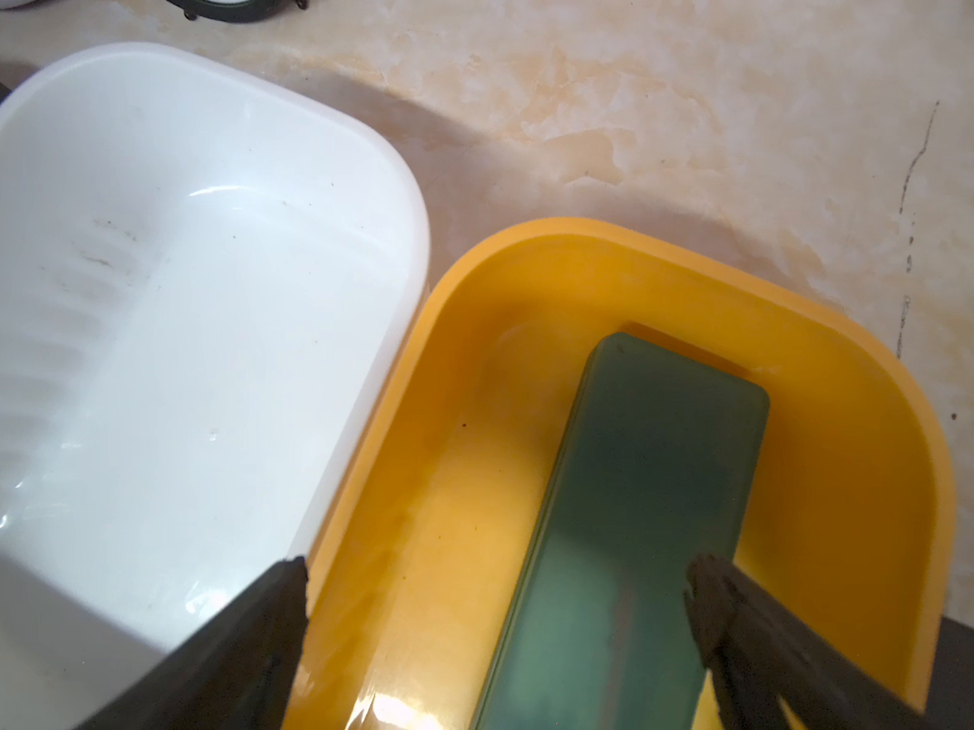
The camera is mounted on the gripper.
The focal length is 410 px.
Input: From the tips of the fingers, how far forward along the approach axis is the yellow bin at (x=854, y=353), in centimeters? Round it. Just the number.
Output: 5
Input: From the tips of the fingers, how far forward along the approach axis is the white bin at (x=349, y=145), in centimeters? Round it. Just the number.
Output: 10
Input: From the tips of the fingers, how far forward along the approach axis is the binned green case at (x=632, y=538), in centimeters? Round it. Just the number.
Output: 5
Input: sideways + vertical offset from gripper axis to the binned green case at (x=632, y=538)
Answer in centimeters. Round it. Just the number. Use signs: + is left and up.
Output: -5, -4
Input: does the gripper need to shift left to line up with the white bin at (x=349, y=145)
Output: yes
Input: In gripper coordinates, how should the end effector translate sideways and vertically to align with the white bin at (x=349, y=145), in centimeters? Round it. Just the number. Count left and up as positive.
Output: 5, 9
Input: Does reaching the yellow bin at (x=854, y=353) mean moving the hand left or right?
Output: right
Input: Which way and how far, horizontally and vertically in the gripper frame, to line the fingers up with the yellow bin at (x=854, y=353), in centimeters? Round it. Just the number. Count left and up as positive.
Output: -11, 3
